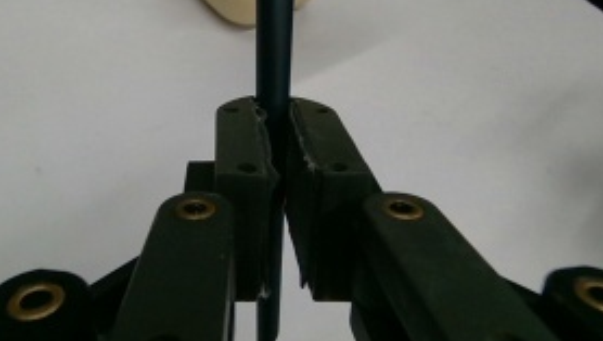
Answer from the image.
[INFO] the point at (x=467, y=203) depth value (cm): 29
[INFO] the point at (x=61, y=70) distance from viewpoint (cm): 23
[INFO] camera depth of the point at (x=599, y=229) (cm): 32
